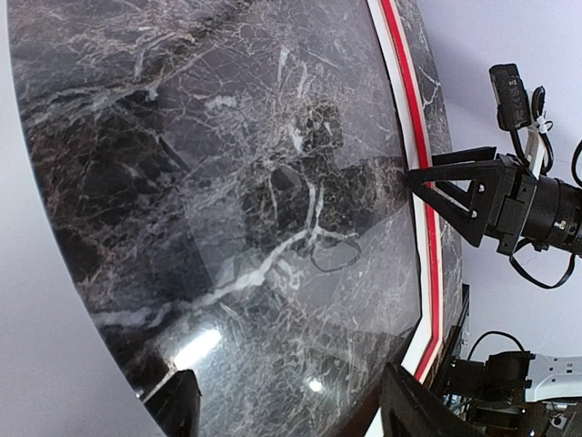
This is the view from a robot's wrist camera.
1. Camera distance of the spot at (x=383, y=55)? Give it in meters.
0.242
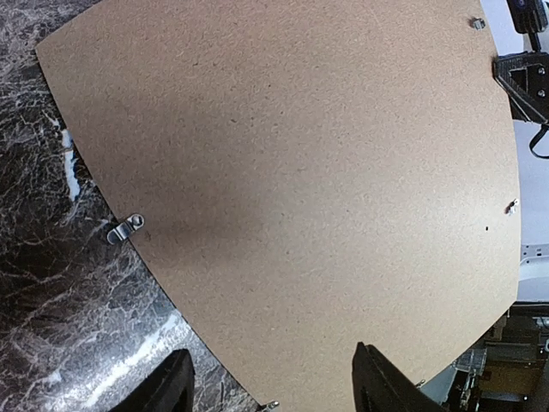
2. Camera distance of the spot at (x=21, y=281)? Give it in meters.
0.105
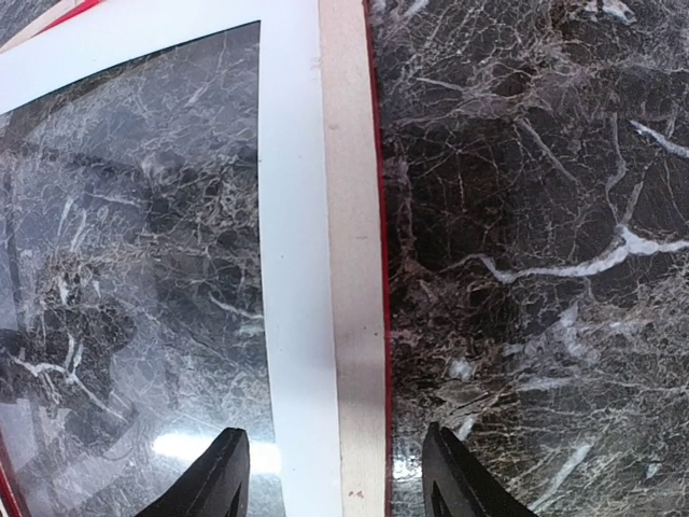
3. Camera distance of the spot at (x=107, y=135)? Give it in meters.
0.154
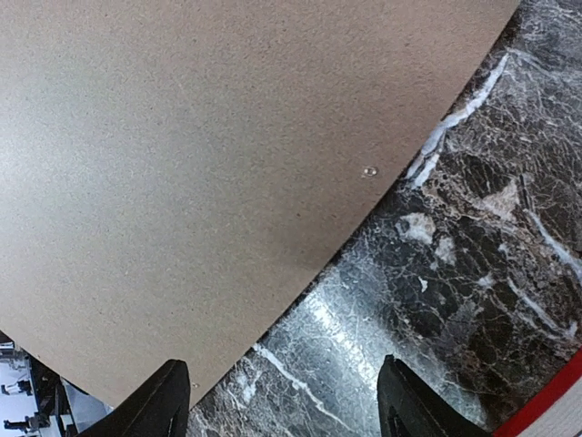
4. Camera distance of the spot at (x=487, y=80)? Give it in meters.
0.098
